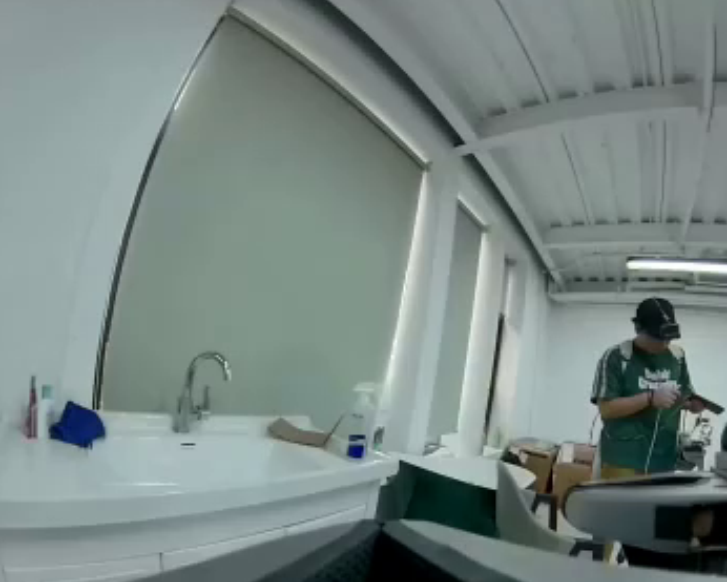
Q1. distance from camera to point (555, 164)?
A) 4.30 m
B) 2.45 m
A1. B

Q2. Tell me the distance from the camera to point (89, 291).
A) 0.74 m
B) 1.27 m
C) 0.25 m
D) 0.43 m
A2. A

Q3. Measure the straight-line distance from point (446, 91) to point (171, 280).
A) 2.80 m
B) 1.28 m
C) 0.87 m
D) 1.89 m
A3. D

Q4. What depth would a depth sensor at the camera report for point (312, 433)?
A) 0.52 m
B) 1.04 m
A4. B

